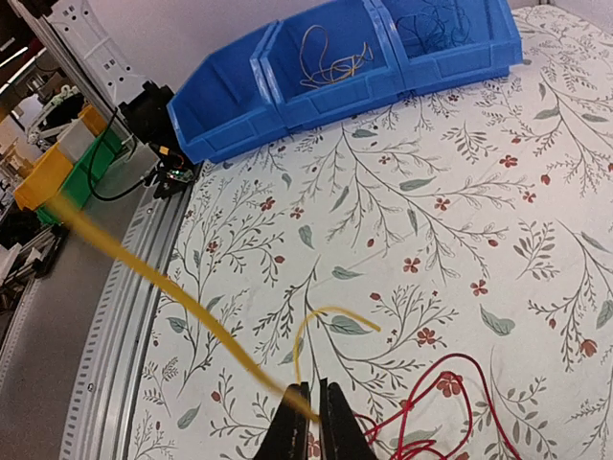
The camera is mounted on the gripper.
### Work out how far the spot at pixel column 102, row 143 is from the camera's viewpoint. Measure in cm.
76.4

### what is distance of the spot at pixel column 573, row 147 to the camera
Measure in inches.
8.9

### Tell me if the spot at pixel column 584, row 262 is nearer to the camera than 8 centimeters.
no

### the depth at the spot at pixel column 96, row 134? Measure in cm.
74.7

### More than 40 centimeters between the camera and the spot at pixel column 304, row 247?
no

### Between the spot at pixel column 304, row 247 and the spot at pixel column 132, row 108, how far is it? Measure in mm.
339

